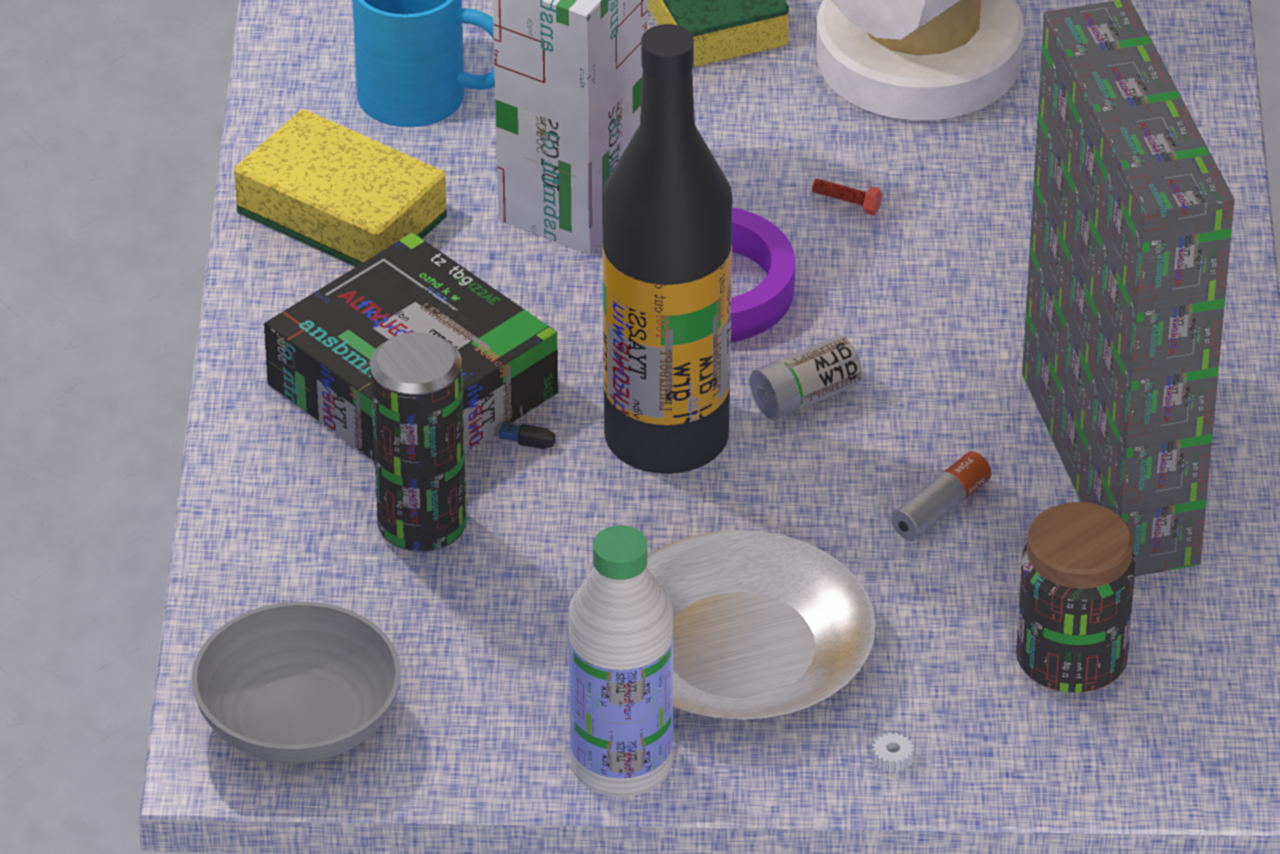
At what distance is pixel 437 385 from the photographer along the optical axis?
10.302ft

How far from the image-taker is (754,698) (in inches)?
123.24

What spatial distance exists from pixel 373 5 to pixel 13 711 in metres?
0.749

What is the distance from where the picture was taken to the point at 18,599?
13.484 ft

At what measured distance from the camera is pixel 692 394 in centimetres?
323.9

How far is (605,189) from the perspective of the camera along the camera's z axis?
10.425 feet

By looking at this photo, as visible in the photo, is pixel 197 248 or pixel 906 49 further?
pixel 197 248

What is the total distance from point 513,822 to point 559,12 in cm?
53.3

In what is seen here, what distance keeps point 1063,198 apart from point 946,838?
38.9 centimetres

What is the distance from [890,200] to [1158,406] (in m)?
0.395

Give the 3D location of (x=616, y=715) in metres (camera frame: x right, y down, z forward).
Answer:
(-0.013, 0.161, 3.036)

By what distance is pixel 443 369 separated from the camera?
3147mm

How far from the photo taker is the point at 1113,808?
3072mm

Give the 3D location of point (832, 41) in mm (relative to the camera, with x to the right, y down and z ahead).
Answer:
(125, -249, 3531)

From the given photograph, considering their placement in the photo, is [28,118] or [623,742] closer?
[623,742]

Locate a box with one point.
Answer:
[390, 305]

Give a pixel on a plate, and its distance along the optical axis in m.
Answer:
(760, 623), 3.177 m

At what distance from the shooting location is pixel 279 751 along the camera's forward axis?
10.039 ft
